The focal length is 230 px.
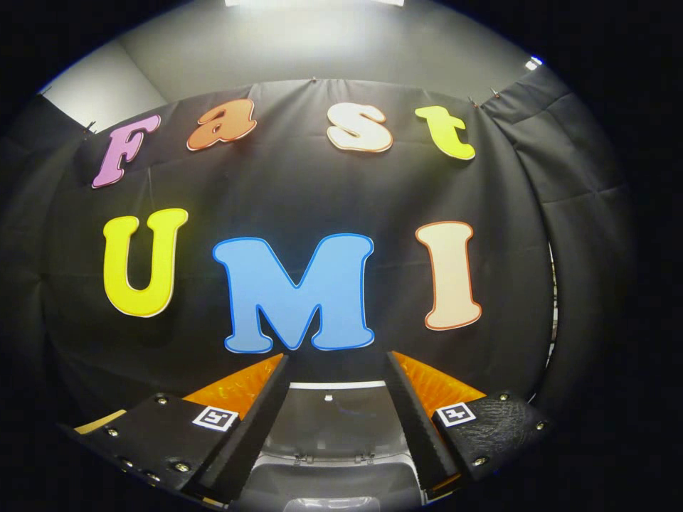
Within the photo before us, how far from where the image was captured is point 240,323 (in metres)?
0.422

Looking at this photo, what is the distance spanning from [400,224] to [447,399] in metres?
0.472

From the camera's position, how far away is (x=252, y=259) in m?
0.443

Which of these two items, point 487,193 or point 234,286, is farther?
point 487,193

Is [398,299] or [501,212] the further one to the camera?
[501,212]

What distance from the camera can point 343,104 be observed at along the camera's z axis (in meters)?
0.538

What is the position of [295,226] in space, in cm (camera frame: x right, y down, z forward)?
(-9.8, -7.2, 47.5)

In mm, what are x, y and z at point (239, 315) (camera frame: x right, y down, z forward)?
(-213, 139, 424)

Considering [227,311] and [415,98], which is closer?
[227,311]

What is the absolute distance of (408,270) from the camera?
0.495m

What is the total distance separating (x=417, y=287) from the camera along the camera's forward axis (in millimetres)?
491

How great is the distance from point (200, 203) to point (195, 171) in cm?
11.0

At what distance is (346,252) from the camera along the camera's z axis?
1.563ft

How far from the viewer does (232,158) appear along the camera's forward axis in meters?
0.475

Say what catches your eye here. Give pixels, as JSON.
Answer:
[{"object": "raised lid", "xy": [331, 419]}, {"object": "open garbage bin", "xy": [327, 483]}]

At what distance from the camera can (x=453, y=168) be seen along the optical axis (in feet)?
1.840

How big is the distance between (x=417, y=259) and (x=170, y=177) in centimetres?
66.5

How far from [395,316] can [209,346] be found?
426mm
